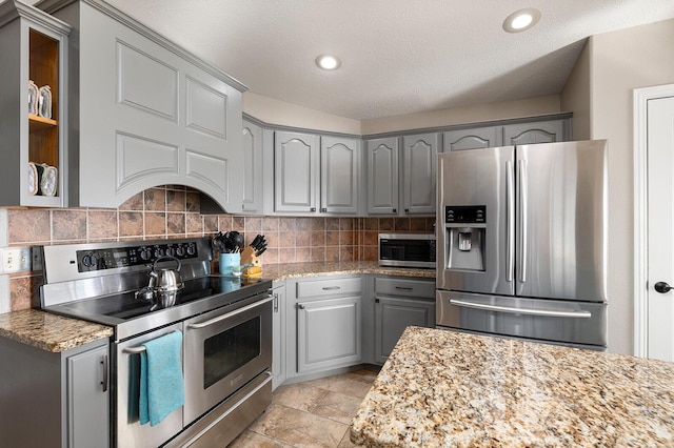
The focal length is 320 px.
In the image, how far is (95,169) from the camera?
1.41 m

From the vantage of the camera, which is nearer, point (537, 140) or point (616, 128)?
point (616, 128)

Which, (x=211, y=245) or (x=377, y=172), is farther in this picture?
(x=377, y=172)

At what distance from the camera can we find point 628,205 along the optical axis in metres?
1.88

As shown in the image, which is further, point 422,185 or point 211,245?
point 422,185

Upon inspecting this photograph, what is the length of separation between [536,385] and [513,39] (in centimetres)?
203

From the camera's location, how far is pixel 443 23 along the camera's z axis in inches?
71.2

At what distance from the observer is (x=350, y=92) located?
273cm

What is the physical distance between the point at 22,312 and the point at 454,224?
2348mm

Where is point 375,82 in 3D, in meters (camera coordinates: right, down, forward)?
(0.31, -1.14, 2.56)

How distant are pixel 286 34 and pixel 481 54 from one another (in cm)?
129

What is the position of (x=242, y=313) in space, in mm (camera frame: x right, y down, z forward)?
(-557, 532, 1883)

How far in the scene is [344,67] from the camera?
2.32 metres

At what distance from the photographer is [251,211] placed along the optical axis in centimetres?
252

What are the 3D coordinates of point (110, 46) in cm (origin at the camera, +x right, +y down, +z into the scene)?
(-104, -81, 145)

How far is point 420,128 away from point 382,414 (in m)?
2.63

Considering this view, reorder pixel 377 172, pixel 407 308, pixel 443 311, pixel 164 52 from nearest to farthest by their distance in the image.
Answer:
pixel 164 52 < pixel 443 311 < pixel 407 308 < pixel 377 172

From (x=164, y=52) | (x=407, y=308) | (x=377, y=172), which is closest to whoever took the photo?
(x=164, y=52)

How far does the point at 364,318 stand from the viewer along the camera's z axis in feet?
9.03

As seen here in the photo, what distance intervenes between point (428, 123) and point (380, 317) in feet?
6.31

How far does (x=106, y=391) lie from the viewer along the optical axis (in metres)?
1.23

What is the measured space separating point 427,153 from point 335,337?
1795 mm

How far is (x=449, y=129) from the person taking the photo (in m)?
2.79
